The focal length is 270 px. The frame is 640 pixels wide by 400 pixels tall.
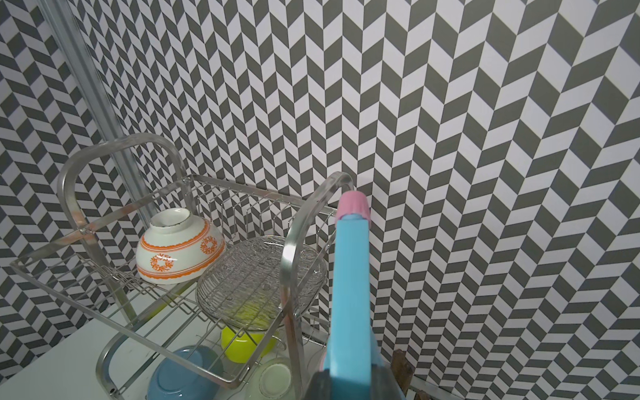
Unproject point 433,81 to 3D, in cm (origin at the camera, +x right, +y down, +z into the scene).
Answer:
(11.6, -11.2, 28.5)

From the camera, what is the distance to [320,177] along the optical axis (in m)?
0.41

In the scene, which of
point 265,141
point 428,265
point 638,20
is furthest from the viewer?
point 265,141

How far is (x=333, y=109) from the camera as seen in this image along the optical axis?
1.153 feet

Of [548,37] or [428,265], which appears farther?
[428,265]

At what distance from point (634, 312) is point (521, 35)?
305 mm

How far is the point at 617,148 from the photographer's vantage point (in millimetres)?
234

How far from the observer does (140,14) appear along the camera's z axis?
0.44 metres

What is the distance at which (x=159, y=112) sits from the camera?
52.6 cm

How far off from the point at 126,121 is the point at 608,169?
2.513 feet

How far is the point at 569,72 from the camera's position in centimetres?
23.2

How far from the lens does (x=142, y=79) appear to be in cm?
50.8

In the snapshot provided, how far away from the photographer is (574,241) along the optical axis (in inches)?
10.95

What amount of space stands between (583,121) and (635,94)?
0.109 feet

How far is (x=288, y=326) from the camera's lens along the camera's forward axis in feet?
0.86

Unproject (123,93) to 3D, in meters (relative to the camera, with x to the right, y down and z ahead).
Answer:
(-0.378, -0.189, 0.553)

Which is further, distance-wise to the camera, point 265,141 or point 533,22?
point 265,141

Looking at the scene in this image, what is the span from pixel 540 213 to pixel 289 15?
0.34 metres

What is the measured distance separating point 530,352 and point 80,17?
87.9cm

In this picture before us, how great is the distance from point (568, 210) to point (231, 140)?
0.46 meters

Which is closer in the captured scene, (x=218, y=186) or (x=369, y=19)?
(x=369, y=19)

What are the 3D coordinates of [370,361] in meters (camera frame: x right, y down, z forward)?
(0.017, 0.051, 0.087)

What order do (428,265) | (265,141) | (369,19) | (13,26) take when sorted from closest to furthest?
(369,19)
(428,265)
(265,141)
(13,26)
